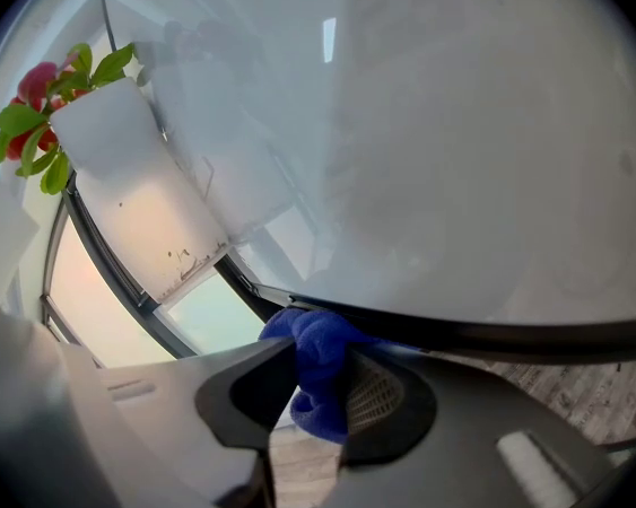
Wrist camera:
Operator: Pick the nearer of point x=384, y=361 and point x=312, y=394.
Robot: Point x=384, y=361.
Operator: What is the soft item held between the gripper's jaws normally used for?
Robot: It is normally used for wiping and cleaning surfaces.
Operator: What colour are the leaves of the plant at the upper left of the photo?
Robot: The leaves are green.
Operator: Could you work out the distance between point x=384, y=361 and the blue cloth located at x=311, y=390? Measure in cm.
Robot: 5.4 cm.
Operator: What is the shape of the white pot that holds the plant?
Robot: Roughly rectangular, like a tall block
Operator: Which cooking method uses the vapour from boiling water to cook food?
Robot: Steaming
